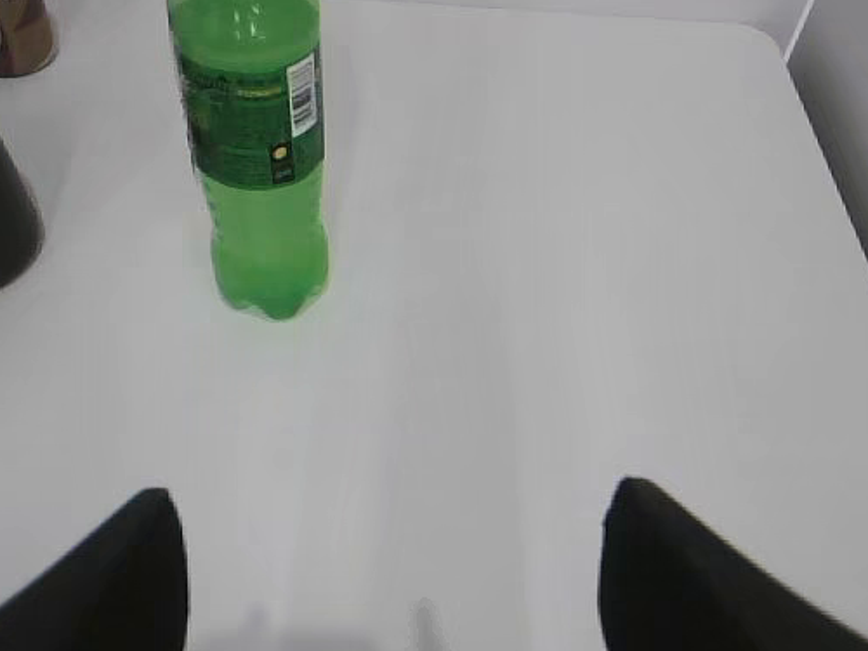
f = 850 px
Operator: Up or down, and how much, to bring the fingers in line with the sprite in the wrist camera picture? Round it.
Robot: up 1 cm
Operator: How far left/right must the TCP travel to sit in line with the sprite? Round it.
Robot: left 6 cm
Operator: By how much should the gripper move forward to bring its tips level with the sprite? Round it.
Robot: ~26 cm
